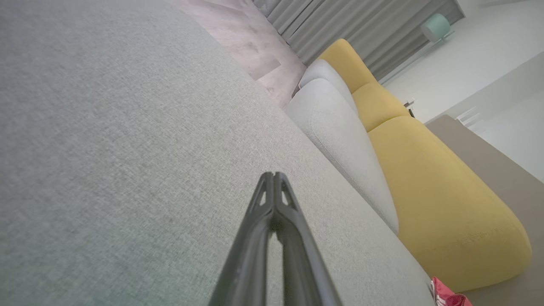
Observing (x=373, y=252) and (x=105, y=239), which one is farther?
(x=373, y=252)

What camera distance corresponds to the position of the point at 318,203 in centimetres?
27.8

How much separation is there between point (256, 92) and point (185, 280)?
1.019ft

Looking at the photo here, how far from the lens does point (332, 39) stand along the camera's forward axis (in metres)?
3.119

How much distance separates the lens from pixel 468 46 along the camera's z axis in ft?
6.722

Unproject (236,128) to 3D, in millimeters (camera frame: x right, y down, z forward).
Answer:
(-41, -39, 241)

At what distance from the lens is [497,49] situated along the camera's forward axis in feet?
5.461

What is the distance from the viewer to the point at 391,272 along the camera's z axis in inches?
12.96

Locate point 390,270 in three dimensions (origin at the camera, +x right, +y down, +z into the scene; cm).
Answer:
(19.3, 17.7, 33.0)

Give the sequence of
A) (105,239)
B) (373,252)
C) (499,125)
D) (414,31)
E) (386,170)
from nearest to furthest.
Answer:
(105,239), (373,252), (386,170), (499,125), (414,31)

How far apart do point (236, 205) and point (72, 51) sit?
0.580 feet

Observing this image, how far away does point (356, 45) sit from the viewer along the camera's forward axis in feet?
10.149

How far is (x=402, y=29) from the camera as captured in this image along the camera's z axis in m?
2.875

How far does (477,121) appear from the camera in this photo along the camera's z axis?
5.044ft

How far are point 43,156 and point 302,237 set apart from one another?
14.3 cm

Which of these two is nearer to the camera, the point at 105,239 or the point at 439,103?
the point at 105,239

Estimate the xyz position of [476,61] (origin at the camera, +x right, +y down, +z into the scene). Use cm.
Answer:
(183.9, -90.5, 176.2)

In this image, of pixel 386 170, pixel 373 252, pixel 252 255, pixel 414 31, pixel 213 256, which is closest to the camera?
pixel 252 255

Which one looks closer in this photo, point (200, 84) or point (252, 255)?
point (252, 255)

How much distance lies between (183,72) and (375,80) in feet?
9.186

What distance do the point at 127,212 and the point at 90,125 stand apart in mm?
64

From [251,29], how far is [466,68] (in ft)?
6.788

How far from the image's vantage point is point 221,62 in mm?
326
